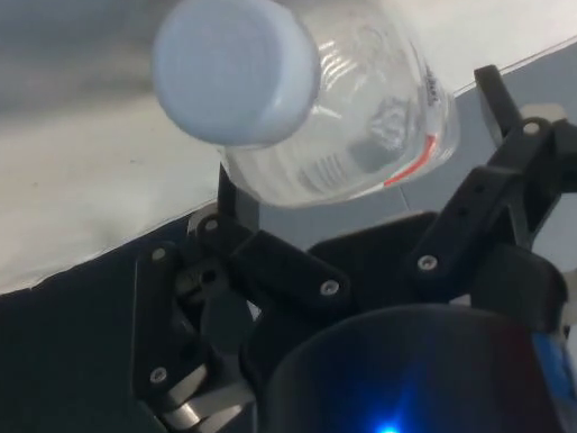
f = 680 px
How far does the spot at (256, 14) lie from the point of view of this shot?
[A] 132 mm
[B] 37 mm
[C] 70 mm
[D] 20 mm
A

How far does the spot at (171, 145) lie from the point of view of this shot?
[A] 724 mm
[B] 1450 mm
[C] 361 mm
C

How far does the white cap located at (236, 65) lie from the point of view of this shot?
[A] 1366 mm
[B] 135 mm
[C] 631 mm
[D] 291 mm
B

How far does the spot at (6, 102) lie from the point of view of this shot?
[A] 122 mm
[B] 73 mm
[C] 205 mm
C

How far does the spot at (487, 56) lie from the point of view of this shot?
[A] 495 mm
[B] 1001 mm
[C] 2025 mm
A

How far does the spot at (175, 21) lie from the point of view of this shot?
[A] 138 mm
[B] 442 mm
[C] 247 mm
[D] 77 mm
A

